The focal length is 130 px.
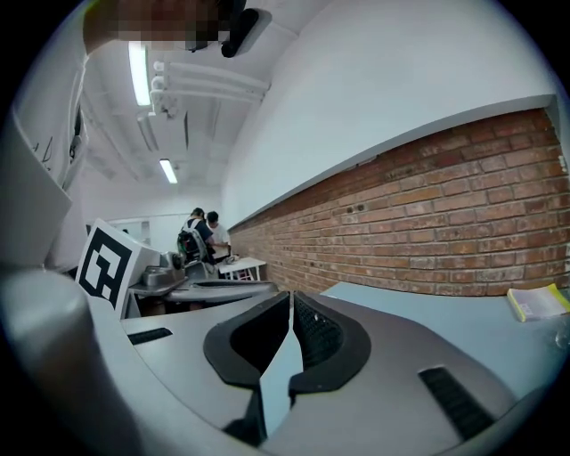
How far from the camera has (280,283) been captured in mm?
1483

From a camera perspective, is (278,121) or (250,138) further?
(250,138)

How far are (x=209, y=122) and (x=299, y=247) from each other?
251.0 cm

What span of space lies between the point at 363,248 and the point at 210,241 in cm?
164.1

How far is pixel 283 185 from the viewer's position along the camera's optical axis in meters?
1.013

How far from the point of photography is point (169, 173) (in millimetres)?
2360

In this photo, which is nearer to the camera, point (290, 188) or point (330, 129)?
point (330, 129)

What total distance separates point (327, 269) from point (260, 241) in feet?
3.886

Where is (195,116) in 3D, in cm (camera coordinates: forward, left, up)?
(151.6, 153.2, 177.3)

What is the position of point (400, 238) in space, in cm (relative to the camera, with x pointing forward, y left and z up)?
(51.1, -49.1, -5.1)

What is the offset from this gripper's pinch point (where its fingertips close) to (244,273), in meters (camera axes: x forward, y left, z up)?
(1.580, 0.617, -0.572)

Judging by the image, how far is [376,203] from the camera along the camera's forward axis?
1.951ft

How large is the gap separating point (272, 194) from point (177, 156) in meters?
2.477

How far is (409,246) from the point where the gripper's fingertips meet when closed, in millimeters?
642

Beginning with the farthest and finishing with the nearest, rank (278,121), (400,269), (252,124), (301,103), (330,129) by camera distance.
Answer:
(252,124), (278,121), (301,103), (330,129), (400,269)

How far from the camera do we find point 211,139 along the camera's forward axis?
2.153m

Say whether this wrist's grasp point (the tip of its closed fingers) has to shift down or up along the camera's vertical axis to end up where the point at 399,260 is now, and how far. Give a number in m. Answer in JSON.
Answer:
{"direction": "down", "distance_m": 0.101}

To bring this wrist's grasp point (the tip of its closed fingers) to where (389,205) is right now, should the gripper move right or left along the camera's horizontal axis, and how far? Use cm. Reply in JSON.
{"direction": "right", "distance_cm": 46.2}

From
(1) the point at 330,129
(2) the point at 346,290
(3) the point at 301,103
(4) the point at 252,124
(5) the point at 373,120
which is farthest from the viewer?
(4) the point at 252,124

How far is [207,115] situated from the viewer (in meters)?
1.586

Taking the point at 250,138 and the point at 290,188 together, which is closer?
the point at 290,188

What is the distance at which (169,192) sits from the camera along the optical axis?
2954 mm

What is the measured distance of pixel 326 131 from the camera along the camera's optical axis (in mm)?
624

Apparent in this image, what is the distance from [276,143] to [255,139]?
62.6cm

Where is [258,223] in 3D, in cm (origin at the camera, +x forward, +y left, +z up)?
(185.4, 45.7, 5.4)

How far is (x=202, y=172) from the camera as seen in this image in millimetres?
3208

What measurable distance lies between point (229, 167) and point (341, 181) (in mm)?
2959
